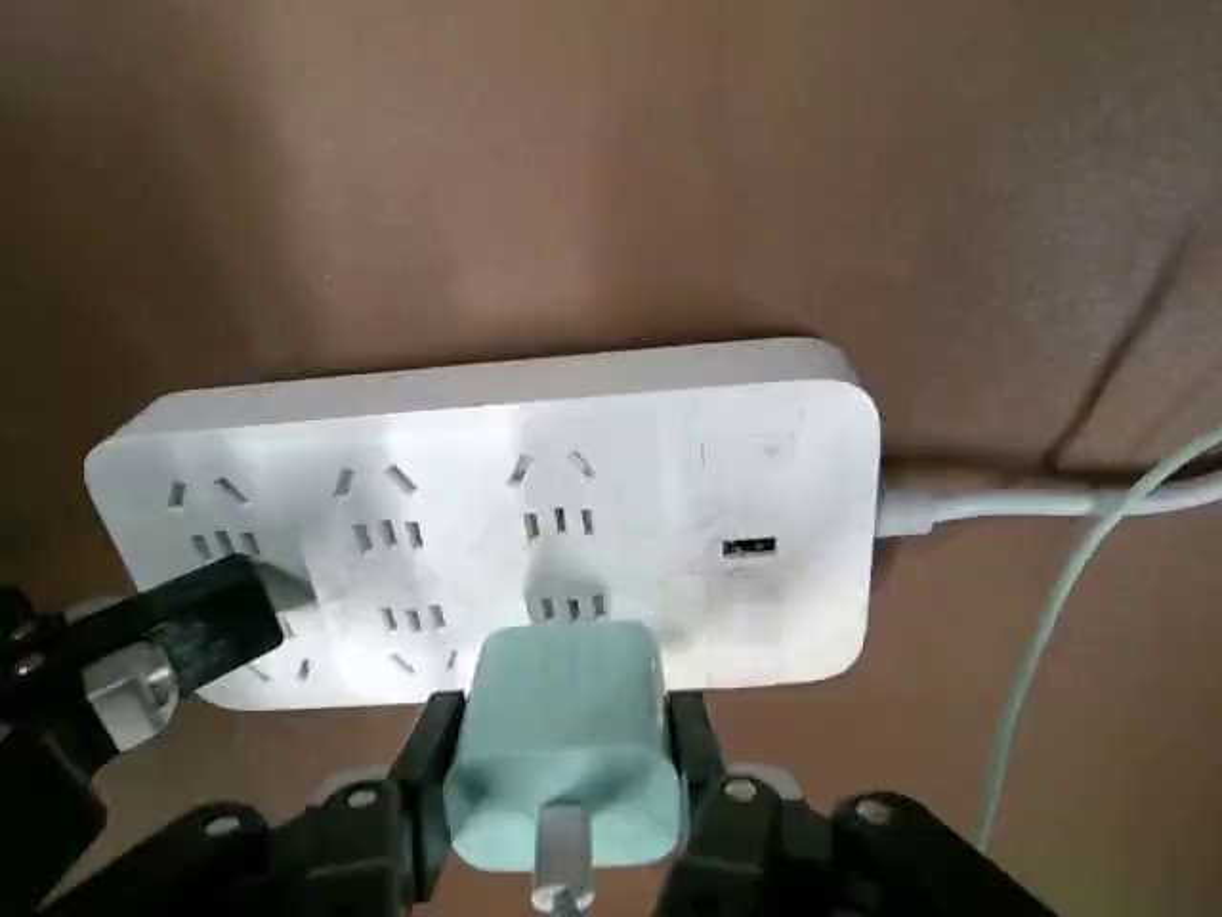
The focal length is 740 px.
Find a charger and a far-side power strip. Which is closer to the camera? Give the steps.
Charger: at (566, 669), depth: about 14.4 cm
Far-side power strip: at (778, 619), depth: about 18.5 cm
Depths: 14.4 < 18.5
Answer: charger
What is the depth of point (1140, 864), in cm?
27.6
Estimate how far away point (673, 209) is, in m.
0.166
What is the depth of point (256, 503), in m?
0.172
